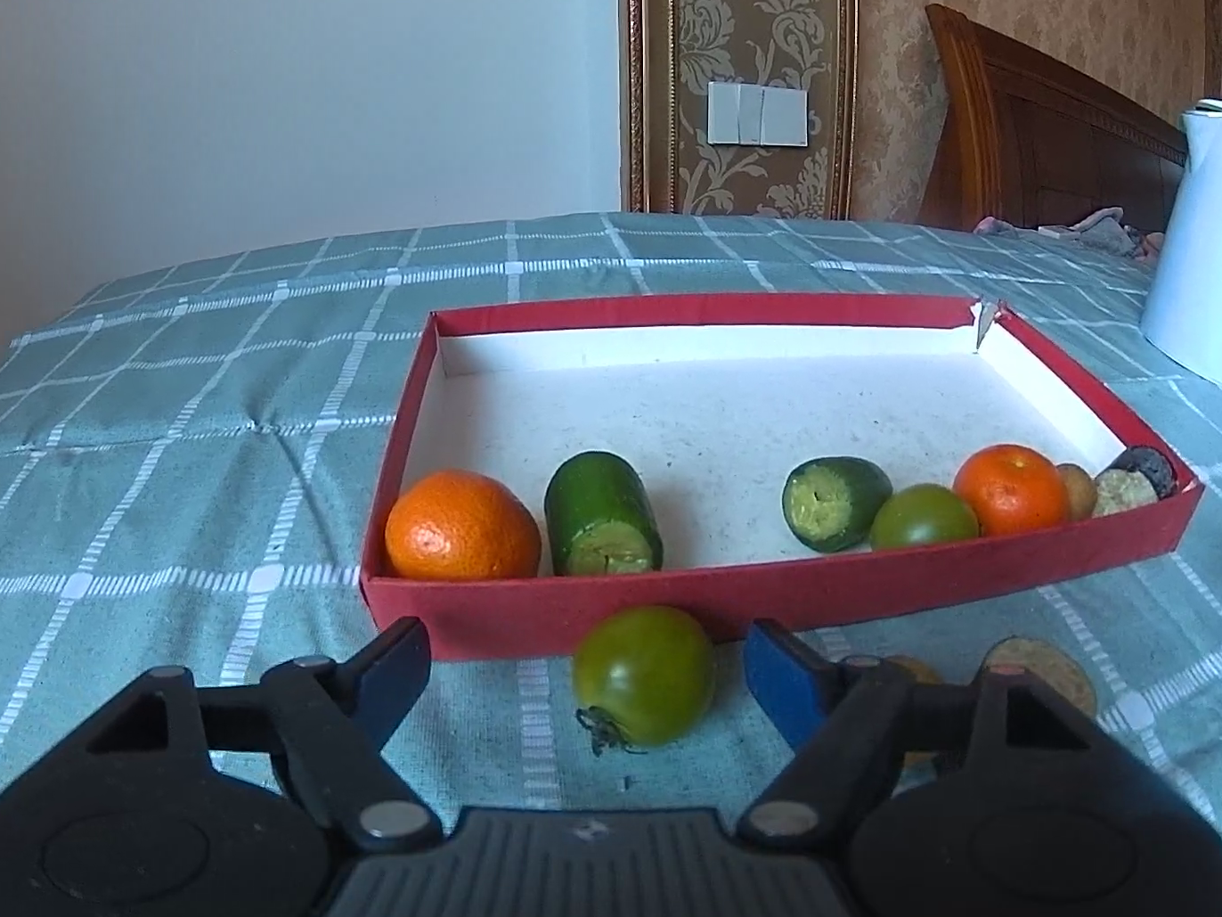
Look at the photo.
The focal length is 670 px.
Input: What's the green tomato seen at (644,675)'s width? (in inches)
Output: 1.3 in
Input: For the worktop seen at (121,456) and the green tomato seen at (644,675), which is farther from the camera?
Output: the worktop
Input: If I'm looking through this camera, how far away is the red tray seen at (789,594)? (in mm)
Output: 171 mm
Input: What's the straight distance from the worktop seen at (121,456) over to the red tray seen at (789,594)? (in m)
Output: 0.303 m
